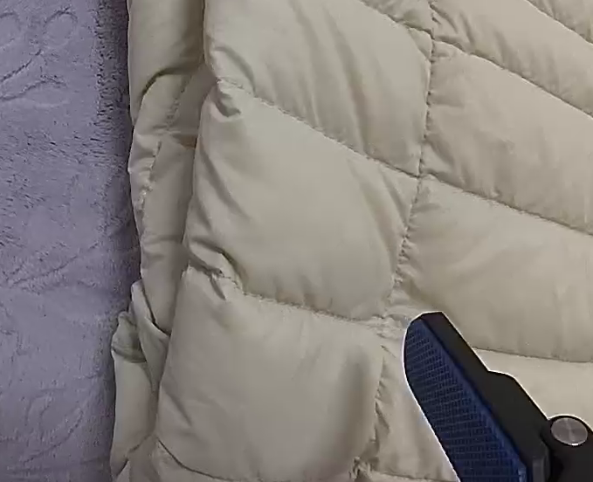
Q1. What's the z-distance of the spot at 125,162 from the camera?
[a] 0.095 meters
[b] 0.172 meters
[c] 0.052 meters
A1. b

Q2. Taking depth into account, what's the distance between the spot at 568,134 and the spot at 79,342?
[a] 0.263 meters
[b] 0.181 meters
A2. b

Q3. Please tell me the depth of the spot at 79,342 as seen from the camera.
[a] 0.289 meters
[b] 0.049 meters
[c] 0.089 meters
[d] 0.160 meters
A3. d

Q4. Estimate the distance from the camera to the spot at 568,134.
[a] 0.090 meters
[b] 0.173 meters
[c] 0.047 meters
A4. b

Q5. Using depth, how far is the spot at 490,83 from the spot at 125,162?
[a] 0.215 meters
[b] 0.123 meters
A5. b

